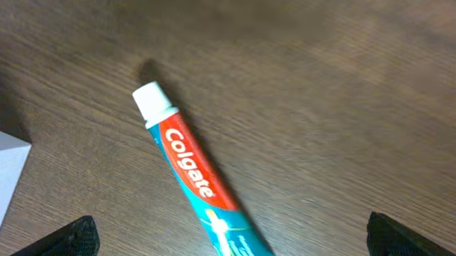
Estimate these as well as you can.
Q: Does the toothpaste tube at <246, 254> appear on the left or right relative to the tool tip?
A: right
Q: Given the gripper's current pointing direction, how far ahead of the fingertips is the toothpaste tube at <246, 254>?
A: 0.053 m
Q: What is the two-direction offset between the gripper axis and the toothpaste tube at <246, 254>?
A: 0.013 m right, 0.073 m down
